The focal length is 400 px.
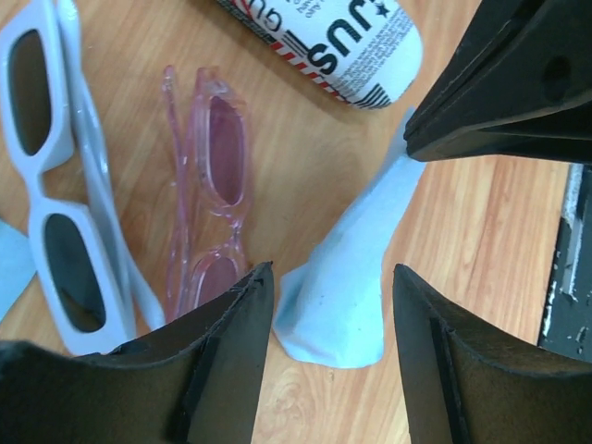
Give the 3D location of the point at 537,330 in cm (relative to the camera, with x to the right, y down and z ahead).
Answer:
(17.0, 7.7, 26.4)

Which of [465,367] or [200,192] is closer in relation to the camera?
[465,367]

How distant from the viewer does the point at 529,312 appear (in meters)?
0.26

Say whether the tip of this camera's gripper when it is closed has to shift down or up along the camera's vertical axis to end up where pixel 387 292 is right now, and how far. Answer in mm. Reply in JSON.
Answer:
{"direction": "down", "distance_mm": 23}

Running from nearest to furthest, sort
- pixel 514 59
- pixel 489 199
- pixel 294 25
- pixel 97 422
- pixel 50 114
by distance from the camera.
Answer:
pixel 97 422 < pixel 514 59 < pixel 50 114 < pixel 294 25 < pixel 489 199

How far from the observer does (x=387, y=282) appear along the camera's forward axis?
0.23 meters

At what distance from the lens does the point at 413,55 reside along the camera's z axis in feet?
0.71

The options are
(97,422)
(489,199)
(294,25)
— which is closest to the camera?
(97,422)

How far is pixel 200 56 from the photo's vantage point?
8.51 inches

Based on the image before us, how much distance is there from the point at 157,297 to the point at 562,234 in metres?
0.28

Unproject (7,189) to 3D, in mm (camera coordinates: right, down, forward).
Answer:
(-124, -14, 185)

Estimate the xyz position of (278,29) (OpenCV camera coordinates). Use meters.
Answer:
(-0.008, -0.096, 0.202)

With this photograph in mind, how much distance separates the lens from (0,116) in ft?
0.61

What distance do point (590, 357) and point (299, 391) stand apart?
0.734 feet

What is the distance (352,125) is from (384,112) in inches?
0.97

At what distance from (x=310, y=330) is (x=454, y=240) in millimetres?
121

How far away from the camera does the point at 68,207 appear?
16.2cm

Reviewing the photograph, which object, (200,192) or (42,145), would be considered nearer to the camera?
(42,145)

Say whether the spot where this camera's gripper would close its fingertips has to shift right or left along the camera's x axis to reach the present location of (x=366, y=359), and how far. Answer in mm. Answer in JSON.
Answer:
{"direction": "right", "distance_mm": 24}

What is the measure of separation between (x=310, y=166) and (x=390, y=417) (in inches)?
5.98

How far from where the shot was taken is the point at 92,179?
18.5cm

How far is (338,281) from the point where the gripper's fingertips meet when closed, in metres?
0.03

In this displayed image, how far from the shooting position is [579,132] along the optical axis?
9.3cm

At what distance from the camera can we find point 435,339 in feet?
0.27

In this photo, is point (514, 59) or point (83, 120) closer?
point (514, 59)

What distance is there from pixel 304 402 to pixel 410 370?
118mm

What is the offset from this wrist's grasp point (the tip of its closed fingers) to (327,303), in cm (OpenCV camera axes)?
(0.1, 1.9, 3.4)
